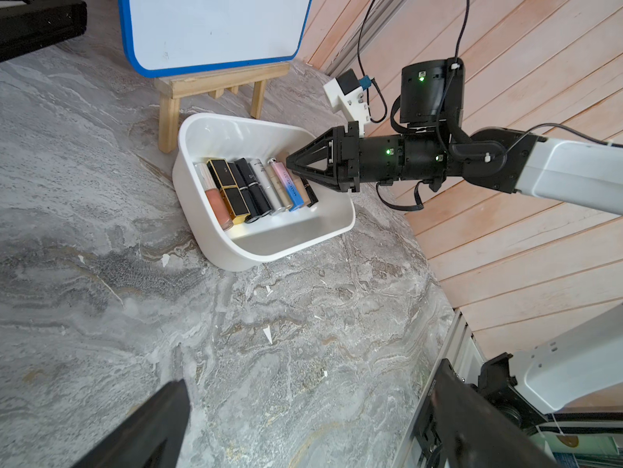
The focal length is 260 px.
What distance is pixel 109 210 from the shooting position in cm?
23.6

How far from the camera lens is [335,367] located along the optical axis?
0.335m

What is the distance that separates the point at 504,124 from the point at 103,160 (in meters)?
0.724

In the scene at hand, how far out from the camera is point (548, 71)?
20.80 inches

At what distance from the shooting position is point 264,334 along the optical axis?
0.287 metres

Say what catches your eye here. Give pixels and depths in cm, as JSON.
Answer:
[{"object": "lipsticks", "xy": [255, 186], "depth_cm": 33.4}]

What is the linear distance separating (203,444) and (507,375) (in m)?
0.416

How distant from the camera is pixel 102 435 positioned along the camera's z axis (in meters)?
0.176

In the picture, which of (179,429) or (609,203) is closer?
(179,429)

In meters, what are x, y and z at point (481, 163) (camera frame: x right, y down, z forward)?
(0.186, -0.072, 0.287)

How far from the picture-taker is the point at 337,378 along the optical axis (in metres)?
0.331

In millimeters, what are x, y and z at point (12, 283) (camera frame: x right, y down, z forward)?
(-205, 32, 178)

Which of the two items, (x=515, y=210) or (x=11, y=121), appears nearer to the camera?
(x=11, y=121)

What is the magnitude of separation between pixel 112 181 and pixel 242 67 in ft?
0.618

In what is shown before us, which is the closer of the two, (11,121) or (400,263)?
(11,121)

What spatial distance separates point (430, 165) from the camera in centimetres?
32.0

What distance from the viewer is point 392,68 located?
690 mm

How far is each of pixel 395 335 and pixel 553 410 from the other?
8.44 inches
